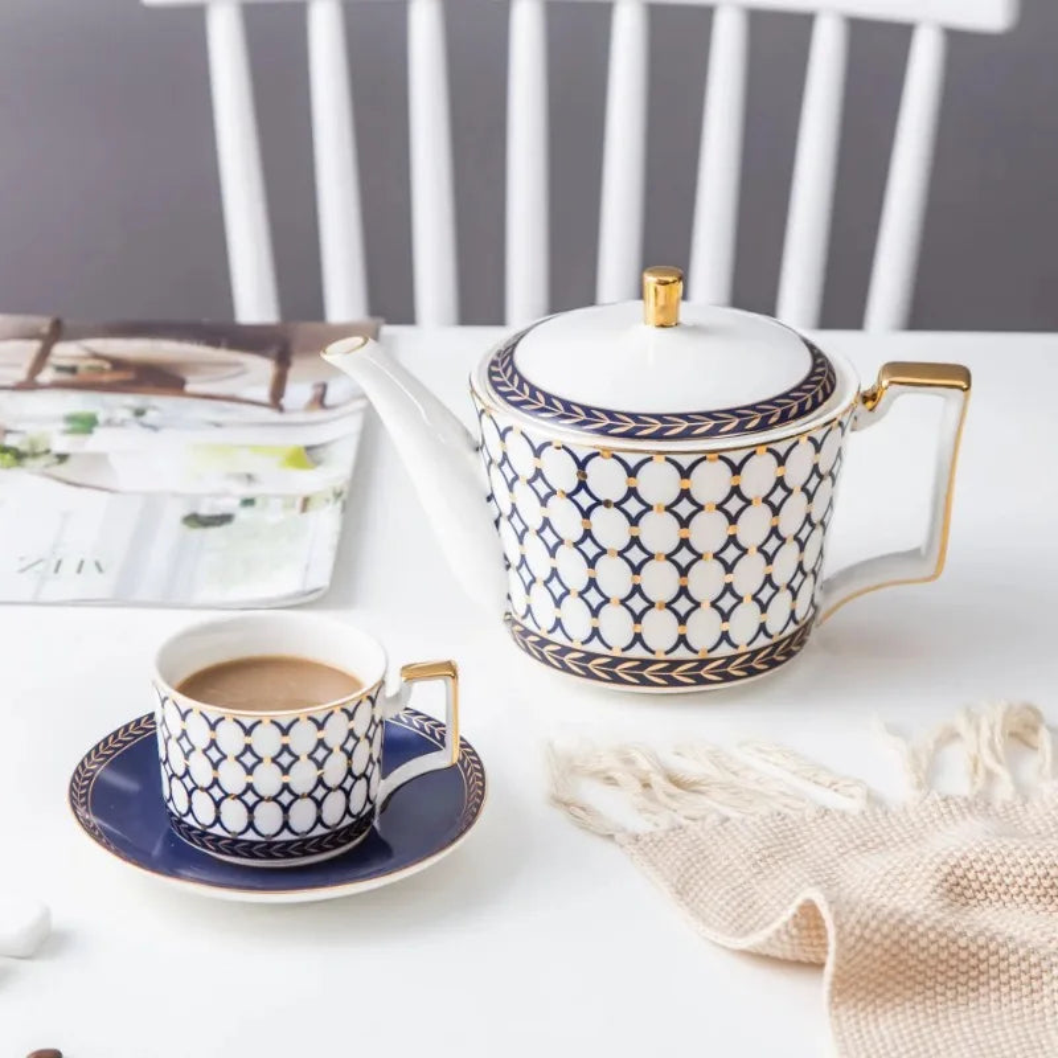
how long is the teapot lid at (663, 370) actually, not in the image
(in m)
0.140 meters.
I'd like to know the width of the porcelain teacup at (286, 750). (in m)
0.106 meters.
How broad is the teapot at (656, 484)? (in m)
0.211 meters.
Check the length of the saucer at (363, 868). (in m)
0.144 meters.
